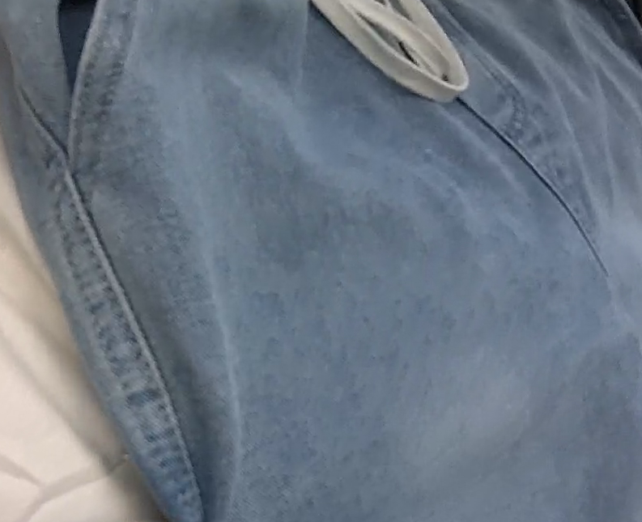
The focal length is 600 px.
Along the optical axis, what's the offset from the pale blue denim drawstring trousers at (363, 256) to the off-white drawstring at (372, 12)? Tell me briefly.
Approximately 60 mm.
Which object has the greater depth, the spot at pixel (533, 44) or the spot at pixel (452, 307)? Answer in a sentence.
The spot at pixel (533, 44) is more distant.
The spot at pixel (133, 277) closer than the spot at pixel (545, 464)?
Yes.
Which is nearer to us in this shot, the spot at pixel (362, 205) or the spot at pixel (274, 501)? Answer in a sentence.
I'd say the spot at pixel (274, 501).
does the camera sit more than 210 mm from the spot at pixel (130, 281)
No.
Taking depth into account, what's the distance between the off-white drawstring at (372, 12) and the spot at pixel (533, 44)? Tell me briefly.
roughly 130 mm
